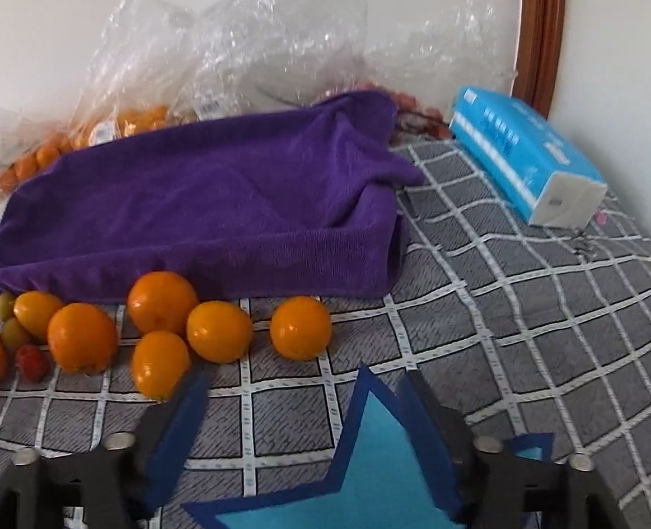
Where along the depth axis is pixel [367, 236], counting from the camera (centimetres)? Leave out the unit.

18.8

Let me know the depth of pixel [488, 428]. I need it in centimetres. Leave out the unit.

13.5

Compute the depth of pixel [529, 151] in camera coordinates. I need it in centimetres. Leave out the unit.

22.4

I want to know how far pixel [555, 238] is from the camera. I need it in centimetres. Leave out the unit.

23.3

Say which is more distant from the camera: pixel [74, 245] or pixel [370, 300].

pixel [74, 245]

